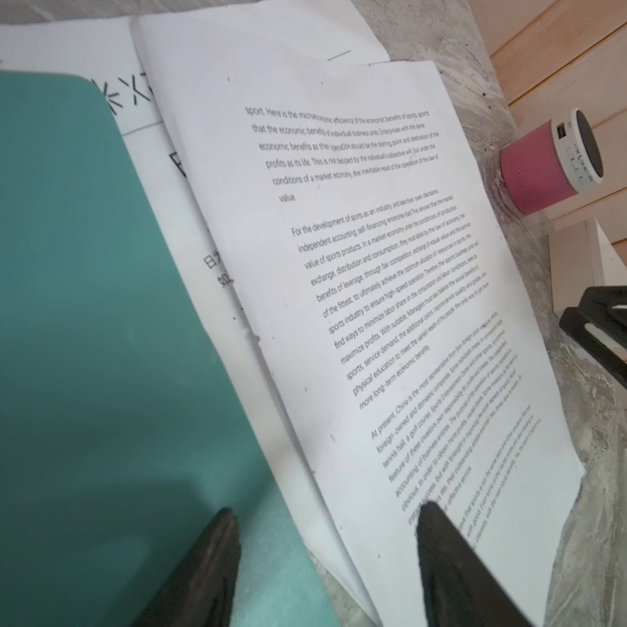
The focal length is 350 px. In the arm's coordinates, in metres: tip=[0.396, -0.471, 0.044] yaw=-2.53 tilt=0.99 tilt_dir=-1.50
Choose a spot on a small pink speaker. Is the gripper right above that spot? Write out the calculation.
Small pink speaker: at (552, 164)
Going straight down, the gripper lands at: (276, 514)
Offset right in the picture: about 0.216 m
Offset up in the picture: about 0.217 m
Picture right, in the arm's axes = (cos(yaw), sin(yaw)) = (cos(-2.53), sin(-2.53)) = (-0.819, -0.574)
Picture up, in the arm's axes = (-sin(yaw), cos(yaw)) = (0.574, -0.819)
Move = offset right * picture right + offset up * picture up = 0.216 * (-0.819, -0.574) + 0.217 * (0.574, -0.819) = (-0.052, -0.302) m
Target = tip + move = (0.396, -0.471) + (-0.052, -0.302) = (0.344, -0.773) m
Length of the move = sqrt((-0.052)^2 + (-0.302)^2) = 0.306 m
Lined up (within 0.02 m)? 0.306 >= 0.02, so no
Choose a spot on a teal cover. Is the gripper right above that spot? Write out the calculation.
Teal cover: at (46, 445)
Going straight down, the gripper lands at: (276, 514)
Offset right in the picture: about -0.063 m
Offset up in the picture: about 0.020 m
Picture right, in the arm's axes = (cos(yaw), sin(yaw)) = (cos(-2.53), sin(-2.53)) = (-0.819, -0.574)
Picture up, in the arm's axes = (-sin(yaw), cos(yaw)) = (0.574, -0.819)
Move = offset right * picture right + offset up * picture up = -0.063 * (-0.819, -0.574) + 0.020 * (0.574, -0.819) = (0.063, 0.020) m
Target = tip + move = (0.396, -0.471) + (0.063, 0.020) = (0.459, -0.451) m
Length of the move = sqrt(0.063^2 + 0.020^2) = 0.066 m
Lined up (within 0.02 m)? 0.066 >= 0.02, so no
